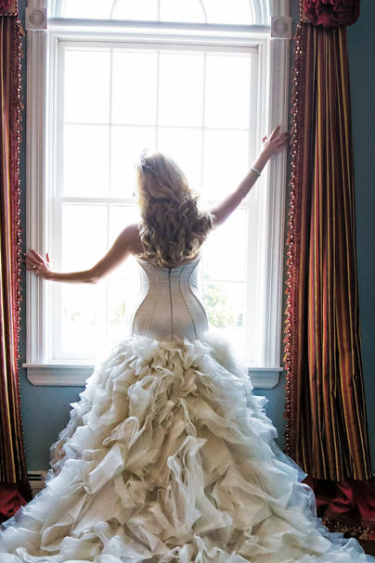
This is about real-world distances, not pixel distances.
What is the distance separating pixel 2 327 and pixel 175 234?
3.46 ft

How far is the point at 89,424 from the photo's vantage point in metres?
2.22

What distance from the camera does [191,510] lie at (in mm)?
1947

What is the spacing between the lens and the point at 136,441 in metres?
2.11

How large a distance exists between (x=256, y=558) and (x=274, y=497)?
229mm

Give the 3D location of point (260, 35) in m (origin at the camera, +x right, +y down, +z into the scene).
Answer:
(0.37, -1.24, 3.48)

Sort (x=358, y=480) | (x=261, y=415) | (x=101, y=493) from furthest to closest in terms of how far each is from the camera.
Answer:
1. (x=358, y=480)
2. (x=261, y=415)
3. (x=101, y=493)

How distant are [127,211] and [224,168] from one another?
0.56 meters

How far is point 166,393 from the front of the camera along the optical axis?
223 centimetres

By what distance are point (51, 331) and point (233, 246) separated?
3.56 feet

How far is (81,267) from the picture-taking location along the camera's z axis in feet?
11.3

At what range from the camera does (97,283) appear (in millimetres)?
3330

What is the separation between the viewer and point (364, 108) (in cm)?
343

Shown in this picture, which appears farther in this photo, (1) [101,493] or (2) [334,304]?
(2) [334,304]

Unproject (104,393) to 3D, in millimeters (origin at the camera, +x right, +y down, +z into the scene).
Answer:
(-305, 415, 2281)

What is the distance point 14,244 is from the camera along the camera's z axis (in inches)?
124

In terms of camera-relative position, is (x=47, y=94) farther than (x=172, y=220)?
Yes

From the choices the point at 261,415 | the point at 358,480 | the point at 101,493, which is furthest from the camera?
the point at 358,480

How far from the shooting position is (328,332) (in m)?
3.12

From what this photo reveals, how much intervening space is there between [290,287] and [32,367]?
1.37 m

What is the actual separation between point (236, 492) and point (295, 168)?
1771 millimetres

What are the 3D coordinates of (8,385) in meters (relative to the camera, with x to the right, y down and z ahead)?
(-0.87, 0.51, 3.02)
